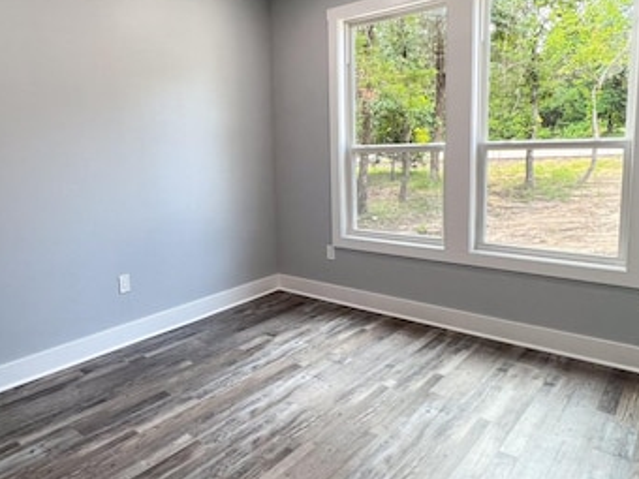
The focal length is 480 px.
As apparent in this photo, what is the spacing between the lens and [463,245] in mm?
3537

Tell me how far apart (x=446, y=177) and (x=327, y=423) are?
1.93m

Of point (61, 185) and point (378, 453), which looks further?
point (61, 185)

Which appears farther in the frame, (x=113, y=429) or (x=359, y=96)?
(x=359, y=96)

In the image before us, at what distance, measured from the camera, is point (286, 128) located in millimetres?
4287

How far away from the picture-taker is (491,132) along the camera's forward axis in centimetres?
339

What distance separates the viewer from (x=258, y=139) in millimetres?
4234

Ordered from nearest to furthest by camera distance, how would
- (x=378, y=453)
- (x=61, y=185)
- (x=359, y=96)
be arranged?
(x=378, y=453)
(x=61, y=185)
(x=359, y=96)

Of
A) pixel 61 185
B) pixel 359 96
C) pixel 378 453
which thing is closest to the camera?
pixel 378 453

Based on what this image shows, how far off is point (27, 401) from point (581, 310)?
3301 mm

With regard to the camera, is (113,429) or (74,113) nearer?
(113,429)

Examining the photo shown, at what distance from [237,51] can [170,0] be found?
2.42 ft

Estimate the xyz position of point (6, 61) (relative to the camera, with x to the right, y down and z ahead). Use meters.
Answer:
(-1.79, -1.02, 2.47)

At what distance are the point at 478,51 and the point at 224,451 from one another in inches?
113

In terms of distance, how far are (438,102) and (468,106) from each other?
281 millimetres

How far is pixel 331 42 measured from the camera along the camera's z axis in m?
3.86

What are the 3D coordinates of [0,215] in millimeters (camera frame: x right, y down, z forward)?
(-1836, -145, 2539)

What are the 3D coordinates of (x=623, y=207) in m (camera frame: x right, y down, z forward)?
(1.71, -0.20, 3.01)

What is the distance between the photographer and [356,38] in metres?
3.88

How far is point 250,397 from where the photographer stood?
2.65 m

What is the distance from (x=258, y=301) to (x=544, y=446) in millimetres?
2488

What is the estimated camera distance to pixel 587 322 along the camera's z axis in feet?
10.4

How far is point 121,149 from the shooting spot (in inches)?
123
